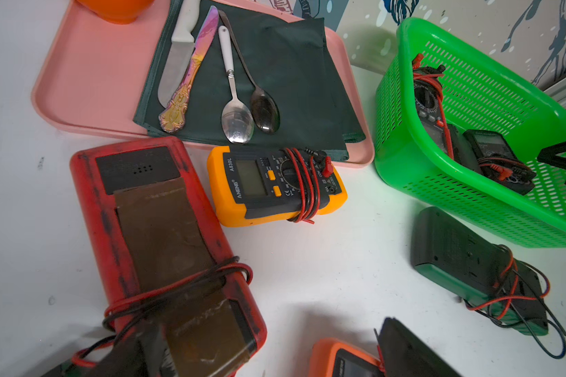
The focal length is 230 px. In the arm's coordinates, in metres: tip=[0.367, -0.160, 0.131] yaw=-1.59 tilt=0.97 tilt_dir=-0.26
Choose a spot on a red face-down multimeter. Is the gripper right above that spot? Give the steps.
Red face-down multimeter: pixel (161, 247)
Where the gripper would land: (235, 326)
Error right in the image ≈ -0.056 m
Error up in the image ≈ 0.048 m
Image right, in the arm's axes = (cos(yaw), sin(yaw)) = (cos(-1.59), sin(-1.59)) = (-0.019, -1.000)
Image up, in the arm's axes = (-sin(yaw), cos(yaw)) = (1.000, -0.019)
Move = error right * image right + error up * image up = -0.056 * (-0.019, -1.000) + 0.048 * (1.000, -0.019) = (0.049, 0.055) m
Target = tip + move = (0.367, -0.160) + (0.049, 0.055) = (0.416, -0.105) m
Length of the move = sqrt(0.049^2 + 0.055^2) = 0.074 m
Lined up (within 0.02 m)? 0.074 >= 0.02, so no
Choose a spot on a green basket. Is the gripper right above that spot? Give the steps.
Green basket: pixel (480, 215)
Where the gripper would land: (235, 326)
Error right in the image ≈ 0.328 m
Error up in the image ≈ 0.121 m
Image right, in the arm's axes = (cos(yaw), sin(yaw)) = (cos(-1.59), sin(-1.59)) = (-0.019, -1.000)
Image up, in the arm's axes = (-sin(yaw), cos(yaw)) = (1.000, -0.019)
Move = error right * image right + error up * image up = 0.328 * (-0.019, -1.000) + 0.121 * (1.000, -0.019) = (0.115, -0.330) m
Target = tip + move = (0.367, -0.160) + (0.115, -0.330) = (0.482, -0.490) m
Length of the move = sqrt(0.115^2 + (-0.330)^2) = 0.349 m
Lined up (within 0.02 m)? 0.349 >= 0.02, so no
